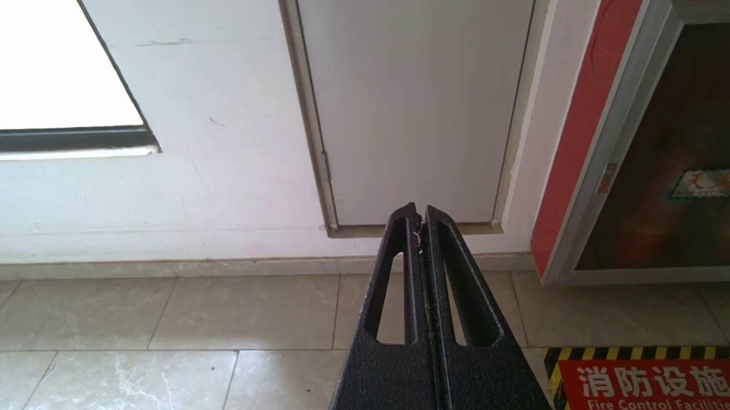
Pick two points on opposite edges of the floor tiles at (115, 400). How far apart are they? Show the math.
Physical span ≈ 60.6 cm
Endpoints: (23, 409), (228, 390)
Apparent span = √((228 - 23)² + (409 - 390)²) = 206 px
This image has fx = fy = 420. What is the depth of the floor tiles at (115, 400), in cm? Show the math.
Distance from the camera = focal length · physical span / apparent span = 420 · 60.6 / 206 = 123.6 cm
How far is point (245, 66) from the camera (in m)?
0.966
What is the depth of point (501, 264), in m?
1.435
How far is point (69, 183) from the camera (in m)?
1.227
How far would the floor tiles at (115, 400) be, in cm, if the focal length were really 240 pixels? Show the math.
Distance from the camera = focal length · physical span / apparent span = 240 · 60.6 / 206 = 70.6 cm
